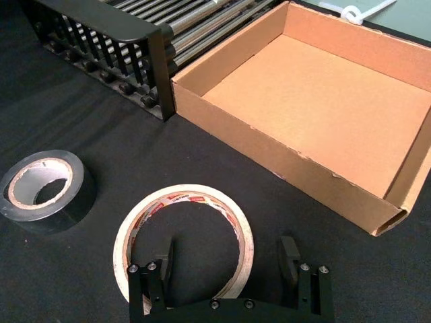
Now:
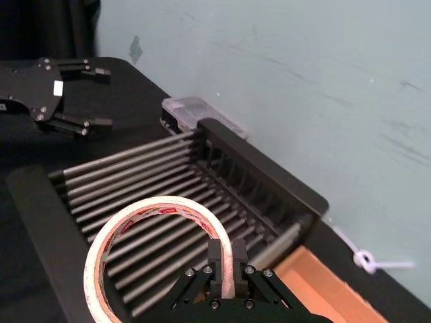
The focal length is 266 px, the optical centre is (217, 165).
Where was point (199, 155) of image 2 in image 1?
out of view
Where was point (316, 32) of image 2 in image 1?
out of view
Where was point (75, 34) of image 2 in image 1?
out of view
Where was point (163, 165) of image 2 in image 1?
out of view
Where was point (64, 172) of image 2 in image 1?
out of view
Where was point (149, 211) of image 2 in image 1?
moved
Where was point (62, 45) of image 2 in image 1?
out of view
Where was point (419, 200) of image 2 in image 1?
out of view
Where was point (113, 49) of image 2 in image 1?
out of view
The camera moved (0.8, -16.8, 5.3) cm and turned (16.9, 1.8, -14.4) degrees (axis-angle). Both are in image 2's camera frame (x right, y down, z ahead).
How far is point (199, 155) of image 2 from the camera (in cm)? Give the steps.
Match in image 1: out of view, so can't triangulate
Estimated depth ≈ 42.3 cm
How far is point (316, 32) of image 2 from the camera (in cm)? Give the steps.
Match in image 1: out of view, so can't triangulate
Estimated depth ≈ 33.7 cm
